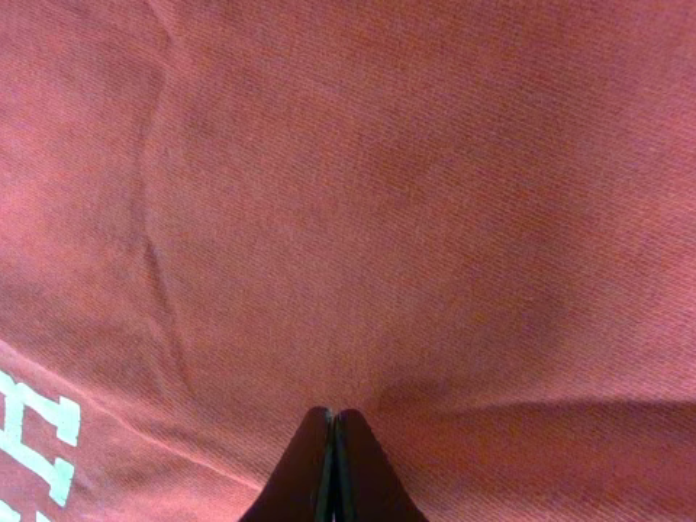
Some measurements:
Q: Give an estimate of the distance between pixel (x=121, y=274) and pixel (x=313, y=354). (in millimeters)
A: Approx. 54 mm
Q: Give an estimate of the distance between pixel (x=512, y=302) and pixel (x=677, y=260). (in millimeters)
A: Approx. 26 mm
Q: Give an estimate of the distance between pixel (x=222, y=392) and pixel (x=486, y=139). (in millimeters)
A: Approx. 80 mm
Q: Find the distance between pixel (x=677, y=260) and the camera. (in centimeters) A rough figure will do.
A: Approx. 8 cm
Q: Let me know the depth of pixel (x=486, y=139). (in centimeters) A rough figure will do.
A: Approx. 8 cm
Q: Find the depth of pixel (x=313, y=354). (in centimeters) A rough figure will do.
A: Approx. 10 cm
